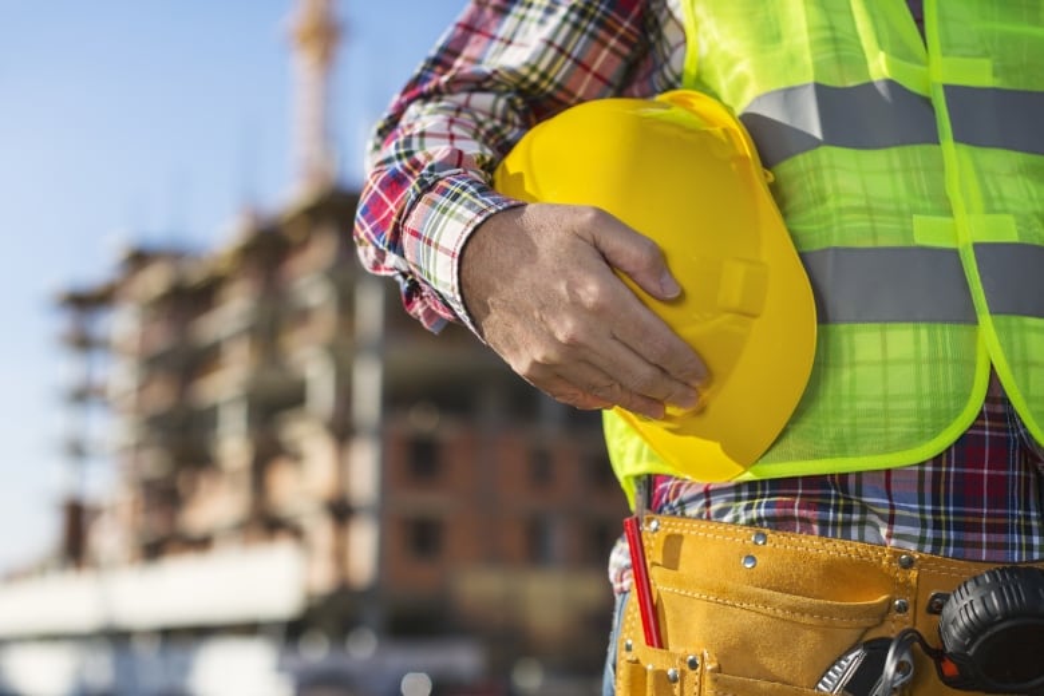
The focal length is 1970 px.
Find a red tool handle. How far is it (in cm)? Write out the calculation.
Pixel: (643, 582)
Endpoints: (629, 517), (655, 647)
Apparent size = sqrt((655 - 629)^2 + (647 - 517)^2) = 133 px
Actual size ≈ 9.2 cm
Distance from the camera = focal length * actual size / apparent size = 1970 * 9.2 / 133 = 136.3 cm
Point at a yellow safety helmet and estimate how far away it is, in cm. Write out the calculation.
Pixel: (703, 250)
Endpoints: (612, 98), (775, 438)
Apparent size = sqrt((775 - 612)^2 + (438 - 98)^2) = 377 px
Actual size ≈ 26.4 cm
Distance from the camera = focal length * actual size / apparent size = 1970 * 26.4 / 377 = 138.0 cm
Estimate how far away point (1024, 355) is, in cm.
134.1
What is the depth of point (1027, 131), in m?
1.41
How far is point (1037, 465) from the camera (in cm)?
136.0
